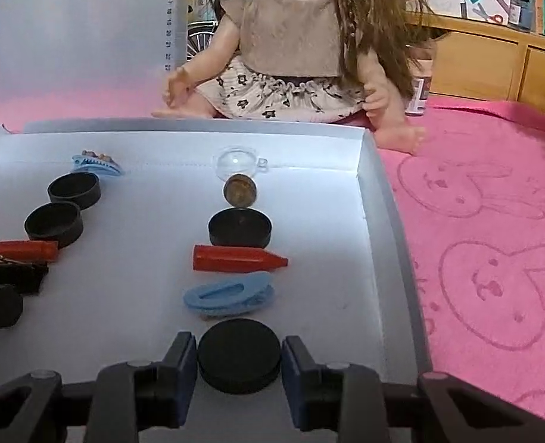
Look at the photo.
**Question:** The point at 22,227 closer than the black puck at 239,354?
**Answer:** No

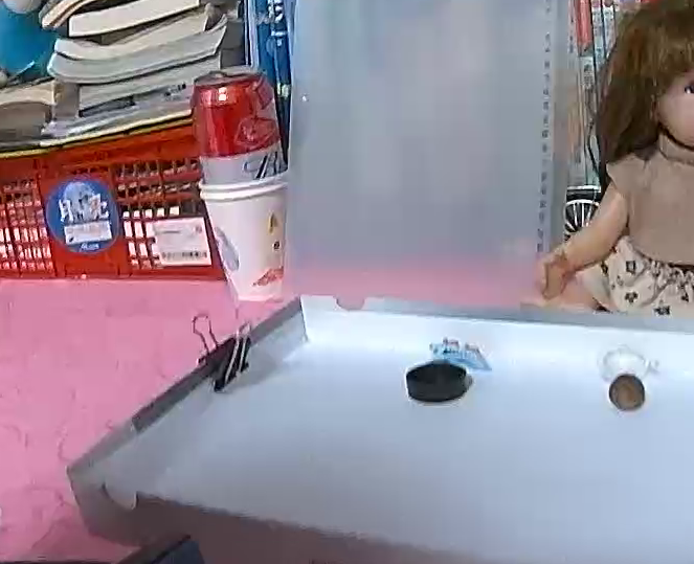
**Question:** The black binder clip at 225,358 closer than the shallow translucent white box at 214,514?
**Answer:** No

